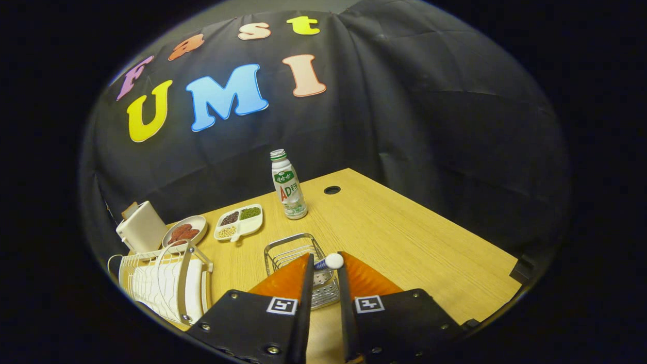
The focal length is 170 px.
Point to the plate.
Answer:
[193, 298]

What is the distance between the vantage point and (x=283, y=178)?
1.203 feet

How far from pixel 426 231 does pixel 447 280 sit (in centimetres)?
13.2

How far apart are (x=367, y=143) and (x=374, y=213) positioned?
1.978ft

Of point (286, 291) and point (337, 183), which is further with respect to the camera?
point (337, 183)

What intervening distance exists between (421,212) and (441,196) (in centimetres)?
41.4

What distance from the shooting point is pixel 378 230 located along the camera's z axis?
31.5 cm

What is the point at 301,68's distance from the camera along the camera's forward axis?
65.3 centimetres

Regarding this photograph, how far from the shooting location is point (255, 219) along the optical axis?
424 mm

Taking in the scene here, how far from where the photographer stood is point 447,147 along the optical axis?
1.762 feet

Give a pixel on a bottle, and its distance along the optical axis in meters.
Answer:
(288,184), 0.375 meters

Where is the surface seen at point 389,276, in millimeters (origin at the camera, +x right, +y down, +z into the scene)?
(99, 162, 202)

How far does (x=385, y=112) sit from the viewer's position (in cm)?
72.8

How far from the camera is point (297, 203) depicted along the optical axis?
1.316ft

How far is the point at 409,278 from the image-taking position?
0.186m

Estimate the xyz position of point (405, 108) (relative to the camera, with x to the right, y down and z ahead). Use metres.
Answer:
(0.370, -0.390, 0.633)

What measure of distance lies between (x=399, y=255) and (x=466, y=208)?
550 millimetres

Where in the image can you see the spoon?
(330, 262)

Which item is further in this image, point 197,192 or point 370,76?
point 370,76
